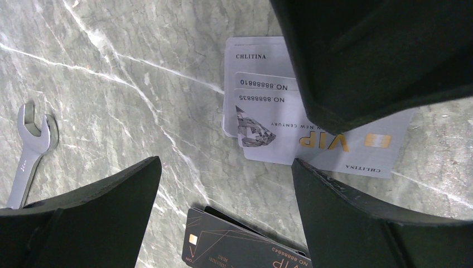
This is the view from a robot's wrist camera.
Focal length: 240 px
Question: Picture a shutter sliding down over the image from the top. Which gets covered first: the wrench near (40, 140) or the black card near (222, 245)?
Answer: the wrench

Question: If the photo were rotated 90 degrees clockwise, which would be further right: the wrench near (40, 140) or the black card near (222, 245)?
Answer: the wrench

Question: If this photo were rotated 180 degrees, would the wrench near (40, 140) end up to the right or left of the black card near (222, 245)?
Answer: right

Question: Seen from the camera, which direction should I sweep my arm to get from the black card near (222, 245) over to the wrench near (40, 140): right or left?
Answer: left

